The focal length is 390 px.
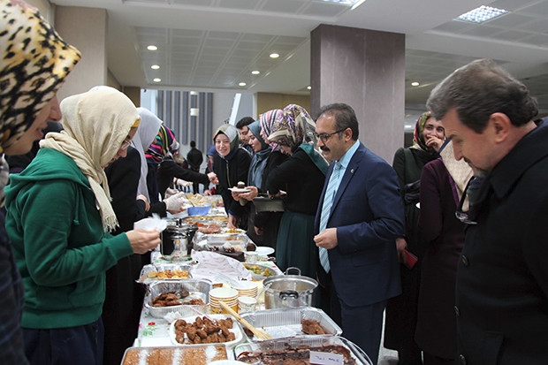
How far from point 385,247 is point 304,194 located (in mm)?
702

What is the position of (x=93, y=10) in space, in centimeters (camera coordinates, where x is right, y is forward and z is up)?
(-228, 496, 217)

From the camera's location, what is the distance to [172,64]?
7914mm

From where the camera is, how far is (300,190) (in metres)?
2.55

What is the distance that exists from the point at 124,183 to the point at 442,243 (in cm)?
161

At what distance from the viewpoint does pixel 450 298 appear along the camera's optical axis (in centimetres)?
202

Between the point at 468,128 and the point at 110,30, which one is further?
the point at 110,30

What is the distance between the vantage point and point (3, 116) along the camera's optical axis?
0.65 m

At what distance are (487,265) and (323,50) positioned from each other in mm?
4996

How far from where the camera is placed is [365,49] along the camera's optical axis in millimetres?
5801

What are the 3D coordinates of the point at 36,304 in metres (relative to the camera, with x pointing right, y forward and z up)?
(-0.73, 1.22, -0.38)

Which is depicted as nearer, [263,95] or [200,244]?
[200,244]

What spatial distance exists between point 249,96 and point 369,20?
22.2ft

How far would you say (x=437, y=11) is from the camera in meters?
4.97

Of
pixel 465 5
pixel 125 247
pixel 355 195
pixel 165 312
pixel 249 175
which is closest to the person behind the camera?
pixel 125 247

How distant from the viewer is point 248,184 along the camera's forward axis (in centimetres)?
383

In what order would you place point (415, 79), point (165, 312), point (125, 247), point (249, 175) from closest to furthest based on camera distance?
point (125, 247) < point (165, 312) < point (249, 175) < point (415, 79)

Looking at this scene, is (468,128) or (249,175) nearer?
(468,128)

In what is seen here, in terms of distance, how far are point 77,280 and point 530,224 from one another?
1262mm

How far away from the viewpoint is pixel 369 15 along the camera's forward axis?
520 cm

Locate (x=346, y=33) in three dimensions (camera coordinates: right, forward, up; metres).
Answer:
(1.05, 5.66, 2.15)

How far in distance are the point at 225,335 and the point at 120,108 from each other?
0.89m

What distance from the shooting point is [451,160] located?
6.44 feet
